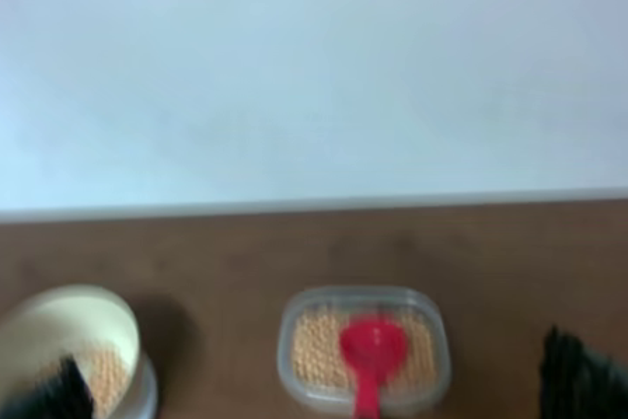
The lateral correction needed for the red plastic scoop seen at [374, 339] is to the right.
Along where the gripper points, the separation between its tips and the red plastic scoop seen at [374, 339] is 0.292 m.
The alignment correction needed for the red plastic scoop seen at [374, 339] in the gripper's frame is 0.072 m right and 0.217 m down.
